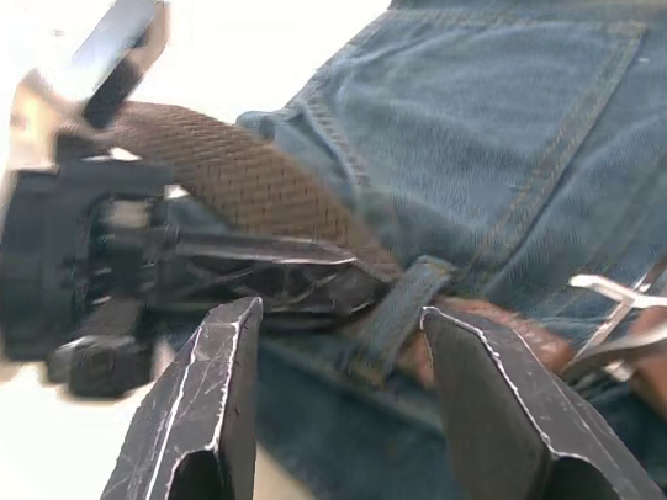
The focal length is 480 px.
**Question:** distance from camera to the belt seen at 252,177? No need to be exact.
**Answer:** It's about 16 centimetres away.

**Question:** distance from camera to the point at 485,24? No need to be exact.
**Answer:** It's about 28 centimetres away.

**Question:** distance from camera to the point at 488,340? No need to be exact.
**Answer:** It's about 8 centimetres away.

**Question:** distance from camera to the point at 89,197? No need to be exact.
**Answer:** It's about 11 centimetres away.

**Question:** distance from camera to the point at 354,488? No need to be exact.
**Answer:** It's about 13 centimetres away.

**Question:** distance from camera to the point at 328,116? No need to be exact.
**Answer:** It's about 25 centimetres away.

